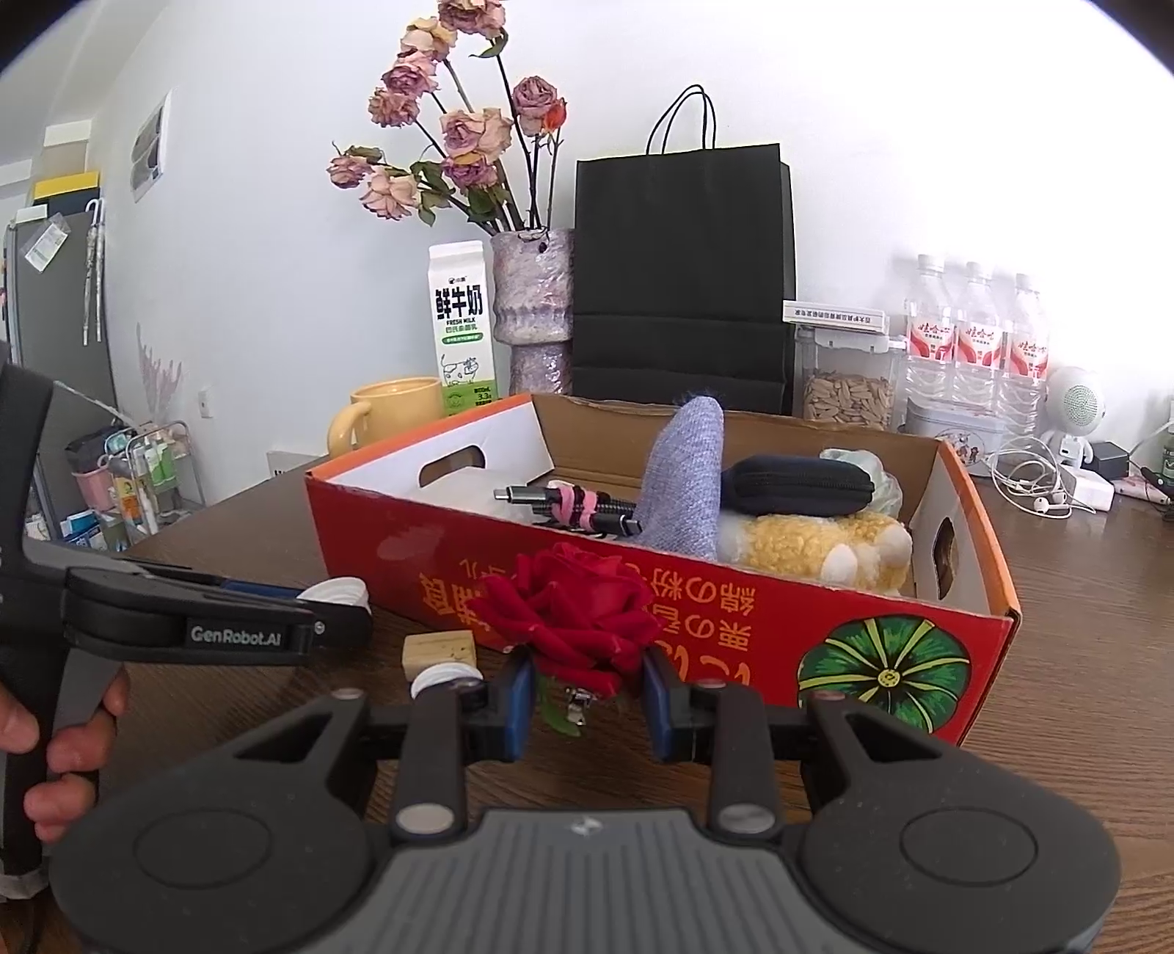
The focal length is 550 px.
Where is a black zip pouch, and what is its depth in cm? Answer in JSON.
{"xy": [760, 485], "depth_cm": 23.2}
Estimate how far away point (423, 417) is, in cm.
49.4
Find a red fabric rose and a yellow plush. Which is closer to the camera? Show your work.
Red fabric rose: pixel (572, 604), depth ≈ 13.3 cm
Yellow plush: pixel (862, 551), depth ≈ 21.5 cm
Compare the depths: 13.3 < 21.5
Closer to the camera: red fabric rose
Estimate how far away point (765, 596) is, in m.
0.162
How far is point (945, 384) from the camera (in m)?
0.501
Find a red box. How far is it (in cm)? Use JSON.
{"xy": [927, 650], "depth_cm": 14.1}
